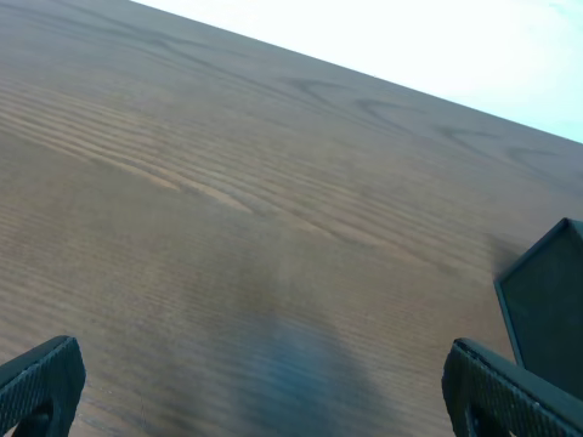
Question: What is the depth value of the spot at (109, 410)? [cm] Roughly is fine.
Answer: The camera is 19 cm from the spot at (109, 410).

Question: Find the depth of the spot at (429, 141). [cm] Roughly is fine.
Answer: Roughly 49 cm from the viewpoint.

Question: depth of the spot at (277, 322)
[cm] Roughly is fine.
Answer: Somewhere near 26 cm.

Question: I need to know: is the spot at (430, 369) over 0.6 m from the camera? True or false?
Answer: false

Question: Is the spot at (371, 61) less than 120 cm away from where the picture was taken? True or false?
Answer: true

